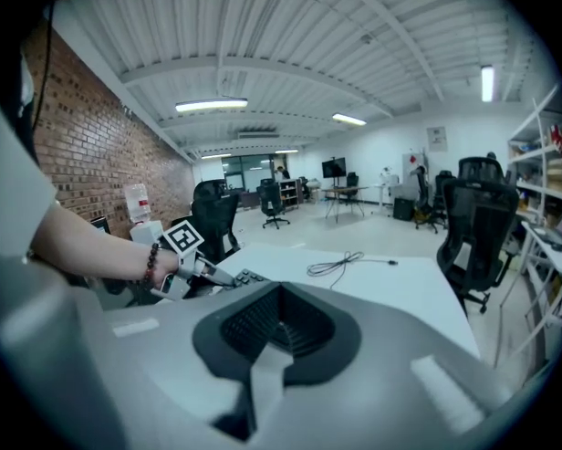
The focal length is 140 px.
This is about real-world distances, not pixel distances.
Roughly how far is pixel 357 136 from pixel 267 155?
10.422 feet

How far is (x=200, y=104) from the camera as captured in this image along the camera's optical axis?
1.453 m

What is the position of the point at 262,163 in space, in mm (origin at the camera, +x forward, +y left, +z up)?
(4598, 670, 2180)

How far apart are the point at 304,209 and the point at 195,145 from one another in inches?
159.00

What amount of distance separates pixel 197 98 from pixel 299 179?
352.1 centimetres

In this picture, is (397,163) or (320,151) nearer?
(397,163)

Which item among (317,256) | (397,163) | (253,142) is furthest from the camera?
(253,142)

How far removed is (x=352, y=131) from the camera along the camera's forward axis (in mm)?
3768

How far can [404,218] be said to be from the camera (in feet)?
7.637

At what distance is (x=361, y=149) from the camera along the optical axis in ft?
12.121

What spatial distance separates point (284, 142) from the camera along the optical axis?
14.965ft

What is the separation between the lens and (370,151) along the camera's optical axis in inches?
135.35

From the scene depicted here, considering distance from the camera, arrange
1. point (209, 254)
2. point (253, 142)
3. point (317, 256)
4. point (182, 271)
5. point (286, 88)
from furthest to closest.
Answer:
point (253, 142) > point (286, 88) > point (209, 254) > point (317, 256) > point (182, 271)

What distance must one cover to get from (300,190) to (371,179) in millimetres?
2330

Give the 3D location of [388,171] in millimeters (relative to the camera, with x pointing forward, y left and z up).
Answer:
(2795, -2712, 1318)

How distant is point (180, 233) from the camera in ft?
0.814

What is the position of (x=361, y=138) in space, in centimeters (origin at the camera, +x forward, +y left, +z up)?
(356.9, -262.2, 276.0)

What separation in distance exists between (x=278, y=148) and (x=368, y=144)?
10.107 ft

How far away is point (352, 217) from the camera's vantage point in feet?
9.964

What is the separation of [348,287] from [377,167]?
449.1 cm

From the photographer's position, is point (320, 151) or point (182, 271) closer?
point (182, 271)

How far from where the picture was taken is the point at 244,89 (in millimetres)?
1828

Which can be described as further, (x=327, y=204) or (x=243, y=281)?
(x=327, y=204)
